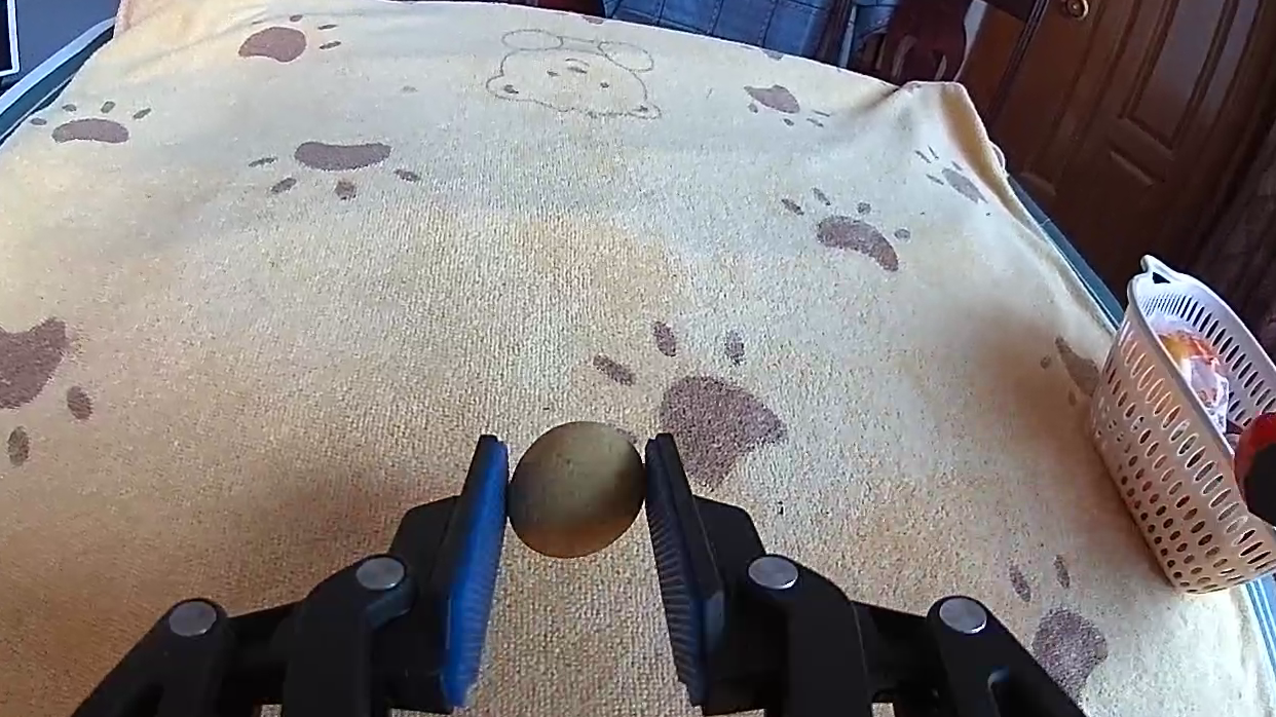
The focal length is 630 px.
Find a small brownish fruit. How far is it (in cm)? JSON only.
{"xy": [578, 483], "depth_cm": 11.5}
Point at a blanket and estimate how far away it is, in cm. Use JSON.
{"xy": [230, 311], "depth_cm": 18.0}
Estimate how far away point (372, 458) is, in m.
0.160
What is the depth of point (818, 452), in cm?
19.3
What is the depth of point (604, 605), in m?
0.143
